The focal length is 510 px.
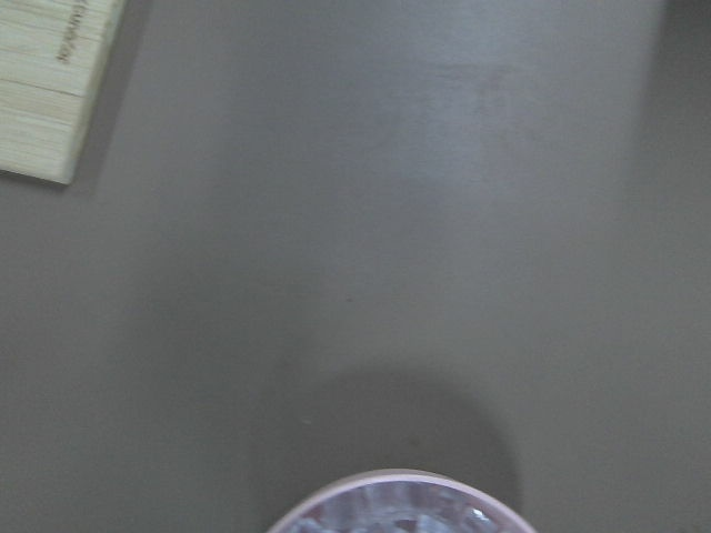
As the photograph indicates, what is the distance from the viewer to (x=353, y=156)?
398 millimetres

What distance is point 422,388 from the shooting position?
0.382 m

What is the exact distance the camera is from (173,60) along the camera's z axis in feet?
1.312

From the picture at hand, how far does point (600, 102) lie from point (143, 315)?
1.284 feet

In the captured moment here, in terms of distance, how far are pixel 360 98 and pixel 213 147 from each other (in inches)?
4.72

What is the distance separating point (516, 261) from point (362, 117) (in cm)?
16.3

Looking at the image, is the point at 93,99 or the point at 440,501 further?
the point at 93,99

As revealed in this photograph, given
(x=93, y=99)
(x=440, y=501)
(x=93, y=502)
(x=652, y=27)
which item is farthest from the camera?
(x=652, y=27)

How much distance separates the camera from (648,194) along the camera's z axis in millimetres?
404

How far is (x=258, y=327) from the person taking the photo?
15.04 inches

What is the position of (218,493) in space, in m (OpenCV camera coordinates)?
(-0.100, 0.165, 0.369)

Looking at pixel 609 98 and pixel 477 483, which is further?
pixel 609 98

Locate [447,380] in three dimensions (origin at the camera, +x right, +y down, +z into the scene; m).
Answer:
(0.067, 0.086, 0.383)

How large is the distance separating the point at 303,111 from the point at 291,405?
0.224 meters

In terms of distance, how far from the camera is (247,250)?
387 mm

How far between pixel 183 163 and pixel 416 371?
0.774 ft

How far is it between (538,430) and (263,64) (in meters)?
0.349

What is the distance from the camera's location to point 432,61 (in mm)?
408

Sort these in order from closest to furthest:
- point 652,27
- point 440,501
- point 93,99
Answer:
point 440,501 < point 93,99 < point 652,27

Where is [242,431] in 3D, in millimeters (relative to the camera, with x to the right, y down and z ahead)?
(-83, 121, 374)

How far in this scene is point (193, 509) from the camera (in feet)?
1.206

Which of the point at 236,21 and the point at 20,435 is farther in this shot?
the point at 236,21

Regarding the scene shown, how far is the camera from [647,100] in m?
0.413
